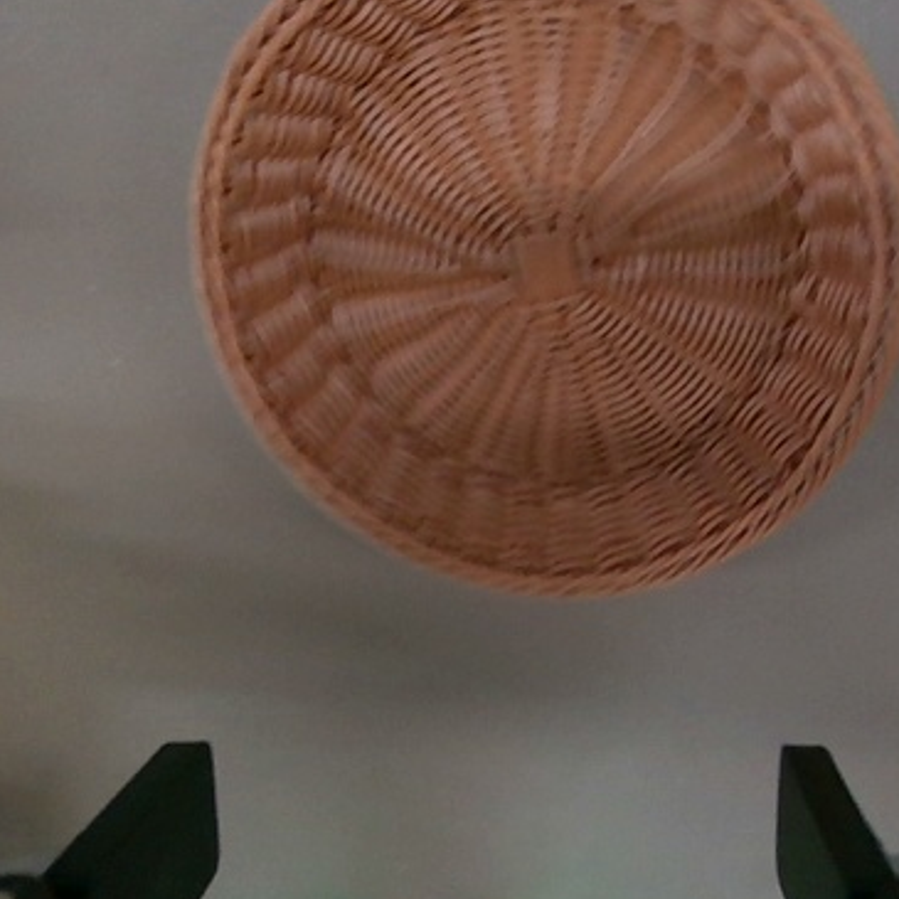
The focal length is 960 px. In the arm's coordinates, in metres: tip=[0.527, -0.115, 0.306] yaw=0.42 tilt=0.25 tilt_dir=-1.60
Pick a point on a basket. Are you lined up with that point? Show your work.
Basket: pixel (555, 205)
Spot straight below the gripper: (612, 324)
Offset right in the image ≈ -0.025 m
Offset up in the image ≈ 0.053 m
Image right, in the arm's axes = (cos(yaw), sin(yaw)) = (cos(0.42), sin(0.42)) = (0.913, 0.408)
Image up, in the arm's axes = (-sin(yaw), cos(yaw)) = (-0.408, 0.913)
Move = offset right * image right + offset up * image up = -0.025 * (0.913, 0.408) + 0.053 * (-0.408, 0.913) = (-0.044, 0.038) m
New position = tip + move = (0.527, -0.115) + (-0.044, 0.038) = (0.483, -0.077) m
Distance to move = sqrt((-0.044)^2 + 0.038^2) = 0.058 m
Lined up (within 0.02 m)? 0.058 >= 0.02, so no
